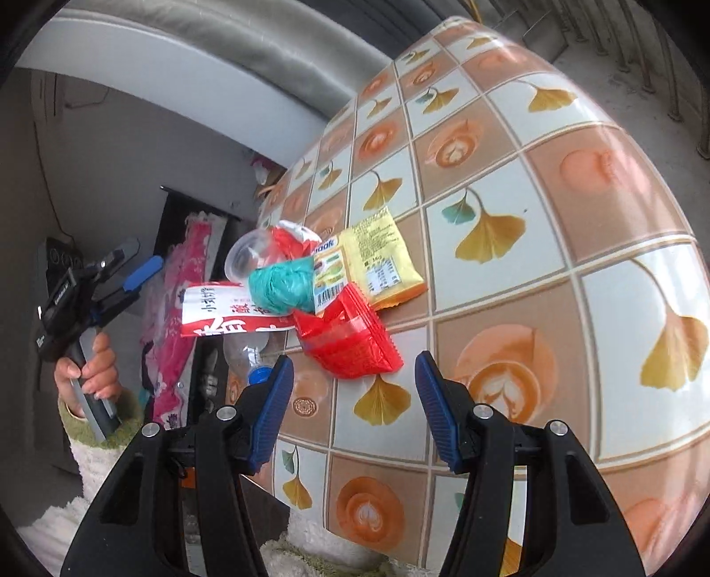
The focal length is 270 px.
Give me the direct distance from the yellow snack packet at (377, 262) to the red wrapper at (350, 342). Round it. 7 centimeters
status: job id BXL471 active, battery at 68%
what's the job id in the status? BXL471
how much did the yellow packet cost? can't tell from the photo
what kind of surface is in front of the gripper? it's a table with a checkered pattern of ginkgo leaves and coffee cups.
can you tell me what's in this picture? a black and blue gripper is over a patterned table with a small pile of wrappers and packaging, while a hand holds another gripper on the left.
